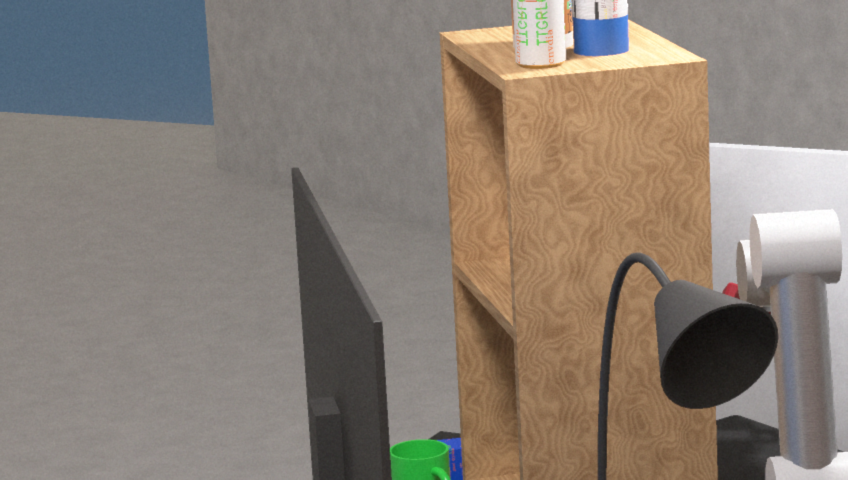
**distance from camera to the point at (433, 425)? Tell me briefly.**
In this image, the depth of the point at (433, 425) is roughly 5.40 m.

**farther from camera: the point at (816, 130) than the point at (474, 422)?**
yes

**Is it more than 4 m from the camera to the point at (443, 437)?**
no

